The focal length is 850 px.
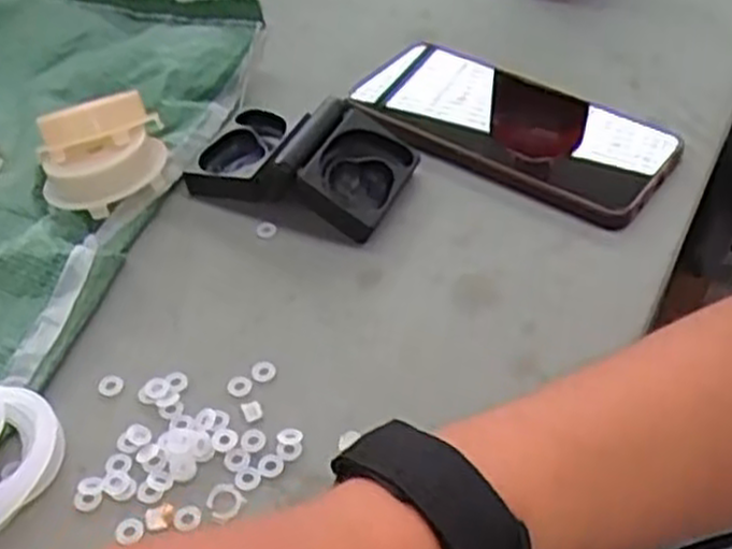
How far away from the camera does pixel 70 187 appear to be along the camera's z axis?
0.386m

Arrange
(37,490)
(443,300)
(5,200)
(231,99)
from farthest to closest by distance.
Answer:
(231,99)
(5,200)
(443,300)
(37,490)

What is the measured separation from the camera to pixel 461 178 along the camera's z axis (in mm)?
426

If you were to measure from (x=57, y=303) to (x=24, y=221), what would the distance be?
0.221 feet

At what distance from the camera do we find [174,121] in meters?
0.436

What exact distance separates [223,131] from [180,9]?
9.9cm

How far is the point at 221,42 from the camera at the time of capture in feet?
1.543

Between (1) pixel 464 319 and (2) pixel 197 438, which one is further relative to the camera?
(1) pixel 464 319

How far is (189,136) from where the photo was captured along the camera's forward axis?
0.431 m

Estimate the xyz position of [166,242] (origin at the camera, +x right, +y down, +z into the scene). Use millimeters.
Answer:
(-93, -15, 398)

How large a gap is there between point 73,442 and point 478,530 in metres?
0.169

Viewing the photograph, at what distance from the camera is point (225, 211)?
408mm

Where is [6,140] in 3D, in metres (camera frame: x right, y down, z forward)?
(-0.187, -0.070, 0.448)

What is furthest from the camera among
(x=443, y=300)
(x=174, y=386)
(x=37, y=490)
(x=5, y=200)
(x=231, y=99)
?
(x=231, y=99)

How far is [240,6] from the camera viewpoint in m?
0.472

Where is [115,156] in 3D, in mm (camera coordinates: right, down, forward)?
(-113, -53, 386)

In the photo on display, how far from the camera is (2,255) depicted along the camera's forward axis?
35.1cm

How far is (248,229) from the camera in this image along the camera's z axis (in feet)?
1.314

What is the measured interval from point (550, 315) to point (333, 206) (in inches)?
4.25

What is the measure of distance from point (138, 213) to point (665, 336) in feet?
0.783

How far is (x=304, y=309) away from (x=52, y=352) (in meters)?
0.102

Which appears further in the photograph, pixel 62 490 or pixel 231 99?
pixel 231 99
